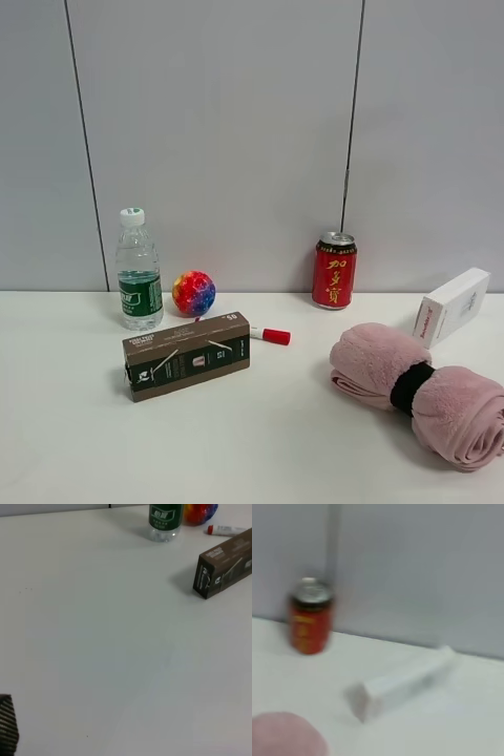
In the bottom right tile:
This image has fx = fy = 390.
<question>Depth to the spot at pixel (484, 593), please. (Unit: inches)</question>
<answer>About 23.8 in.</answer>
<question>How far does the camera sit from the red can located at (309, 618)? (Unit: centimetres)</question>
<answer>Approximately 57.4 cm.</answer>
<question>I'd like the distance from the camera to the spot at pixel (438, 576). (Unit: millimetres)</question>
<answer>Maybe 584 mm.</answer>
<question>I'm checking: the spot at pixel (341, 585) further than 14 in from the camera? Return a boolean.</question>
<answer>True</answer>
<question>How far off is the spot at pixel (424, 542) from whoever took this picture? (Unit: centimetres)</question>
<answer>Somewhere near 54.3 cm.</answer>
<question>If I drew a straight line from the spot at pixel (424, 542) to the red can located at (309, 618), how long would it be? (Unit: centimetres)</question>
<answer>I get 19.6 cm.</answer>
